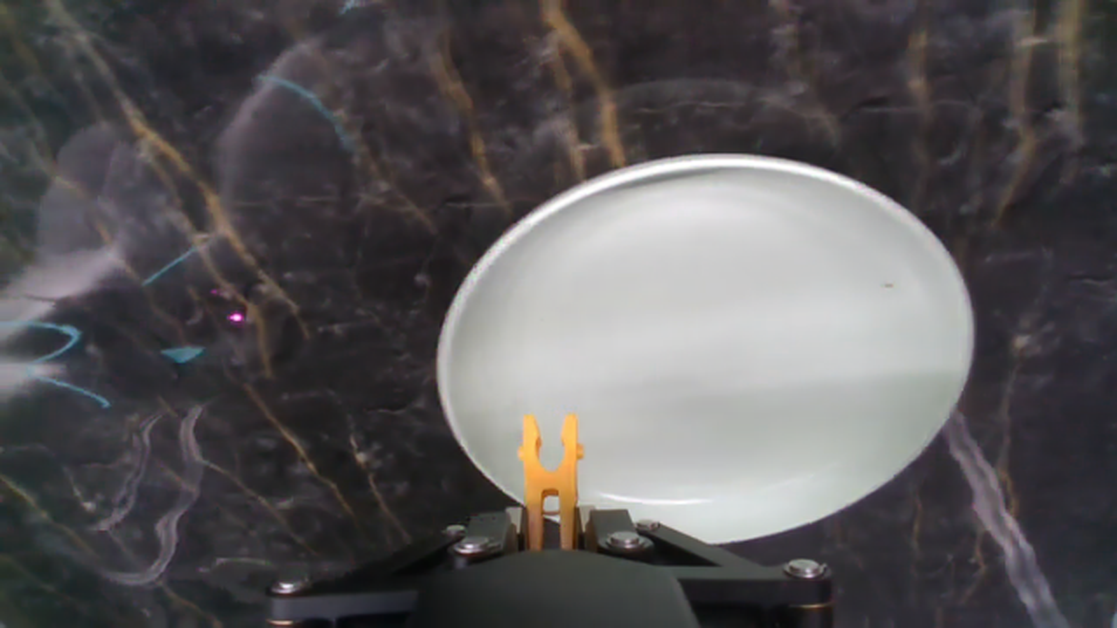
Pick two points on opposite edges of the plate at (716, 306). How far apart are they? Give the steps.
True size: about 19.1 cm
Edges: (462, 288), (956, 397)
Size in pixels = sqrt((956 - 462)^2 + (397 - 288)^2) = 506 px
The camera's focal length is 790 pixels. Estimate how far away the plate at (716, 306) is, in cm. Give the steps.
Depth = focal length * true size / size in pixels = 790 * 19.1 / 506 = 29.8 cm
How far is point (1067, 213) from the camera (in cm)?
28.7
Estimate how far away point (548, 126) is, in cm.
26.7
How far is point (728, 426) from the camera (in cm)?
35.1
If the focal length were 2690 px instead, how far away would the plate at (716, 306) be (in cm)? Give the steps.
Depth = focal length * true size / size in pixels = 2690 * 19.1 / 506 = 101.5 cm
